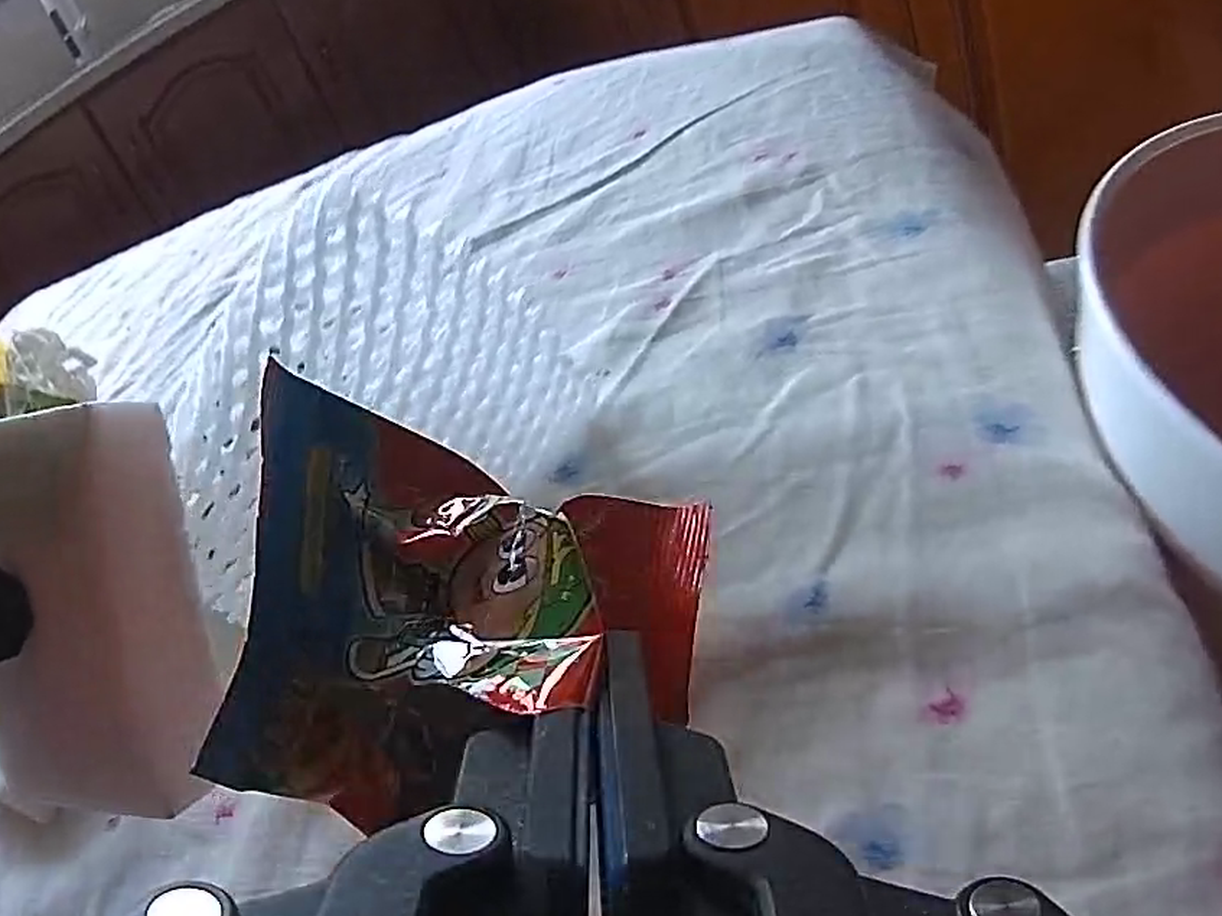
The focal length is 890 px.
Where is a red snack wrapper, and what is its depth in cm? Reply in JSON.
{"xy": [426, 608], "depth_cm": 12.7}
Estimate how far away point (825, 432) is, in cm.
22.1
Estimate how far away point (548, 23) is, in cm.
136.2
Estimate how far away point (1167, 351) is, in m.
0.25
